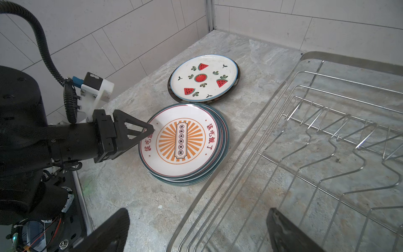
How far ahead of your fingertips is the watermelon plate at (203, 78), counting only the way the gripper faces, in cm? 40.7
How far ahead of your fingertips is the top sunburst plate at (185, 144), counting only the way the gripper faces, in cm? 21.4
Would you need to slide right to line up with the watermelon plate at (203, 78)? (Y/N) Y
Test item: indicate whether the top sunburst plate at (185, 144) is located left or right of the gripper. left
